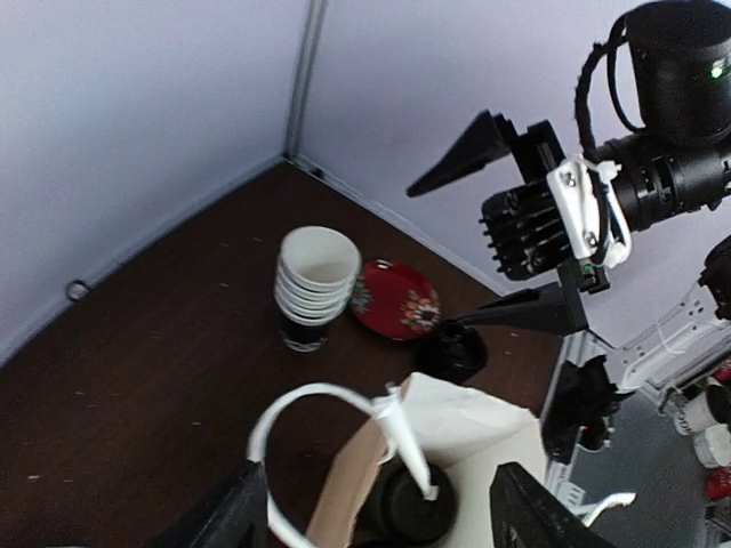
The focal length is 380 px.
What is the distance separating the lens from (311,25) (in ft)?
2.015

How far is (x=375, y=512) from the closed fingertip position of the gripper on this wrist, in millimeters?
261

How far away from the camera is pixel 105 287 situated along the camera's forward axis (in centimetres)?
51.4

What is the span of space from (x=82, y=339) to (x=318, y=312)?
368 mm

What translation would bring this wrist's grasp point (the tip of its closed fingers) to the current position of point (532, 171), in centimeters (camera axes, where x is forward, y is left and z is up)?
(12.0, -9.4, 12.2)

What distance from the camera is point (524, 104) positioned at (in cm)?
54.2

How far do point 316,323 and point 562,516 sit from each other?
0.419m

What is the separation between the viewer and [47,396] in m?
0.385

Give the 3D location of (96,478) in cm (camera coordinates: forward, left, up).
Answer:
(35.1, 34.8, -24.1)

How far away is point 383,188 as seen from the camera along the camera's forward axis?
31.56 inches

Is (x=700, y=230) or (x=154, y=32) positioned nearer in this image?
(x=154, y=32)

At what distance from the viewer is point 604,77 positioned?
449 millimetres

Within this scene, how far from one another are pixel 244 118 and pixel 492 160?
597 millimetres

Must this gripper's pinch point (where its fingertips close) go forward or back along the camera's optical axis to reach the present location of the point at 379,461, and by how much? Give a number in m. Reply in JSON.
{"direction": "forward", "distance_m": 0.129}

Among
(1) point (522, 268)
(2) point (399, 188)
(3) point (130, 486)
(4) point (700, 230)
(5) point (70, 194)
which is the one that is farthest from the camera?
(2) point (399, 188)

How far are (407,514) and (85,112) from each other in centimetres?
59.6

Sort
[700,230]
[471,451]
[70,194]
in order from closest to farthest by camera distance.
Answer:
1. [471,451]
2. [70,194]
3. [700,230]

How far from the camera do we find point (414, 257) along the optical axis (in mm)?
720

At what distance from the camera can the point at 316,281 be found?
445mm

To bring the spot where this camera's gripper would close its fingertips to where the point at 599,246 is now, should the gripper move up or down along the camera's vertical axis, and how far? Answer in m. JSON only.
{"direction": "up", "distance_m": 0.069}

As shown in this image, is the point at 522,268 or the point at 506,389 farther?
the point at 506,389

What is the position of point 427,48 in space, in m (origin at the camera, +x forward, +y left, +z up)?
(0.564, -0.089, 0.402)

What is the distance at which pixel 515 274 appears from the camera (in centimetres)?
14.1

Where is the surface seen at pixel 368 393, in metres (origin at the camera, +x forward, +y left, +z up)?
(0.531, 0.010, -0.152)

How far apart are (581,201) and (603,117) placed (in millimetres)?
506

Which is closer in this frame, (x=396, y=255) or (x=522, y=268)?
(x=522, y=268)

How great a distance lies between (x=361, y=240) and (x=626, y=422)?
626 millimetres
